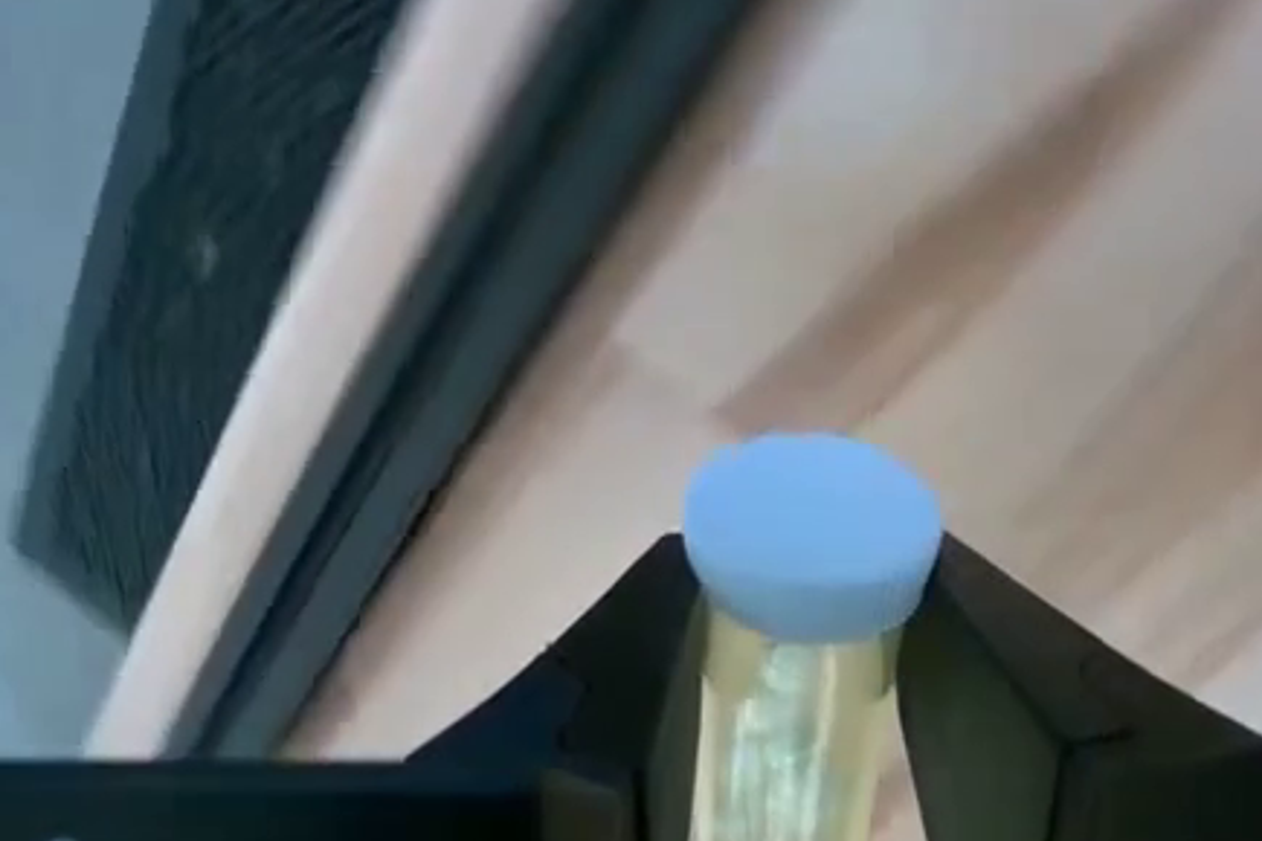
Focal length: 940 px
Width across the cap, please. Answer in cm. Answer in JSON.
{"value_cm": 2.5}
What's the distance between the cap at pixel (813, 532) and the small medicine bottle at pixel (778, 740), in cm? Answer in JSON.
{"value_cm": 2.4}
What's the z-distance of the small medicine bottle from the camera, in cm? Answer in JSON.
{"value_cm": 9.9}
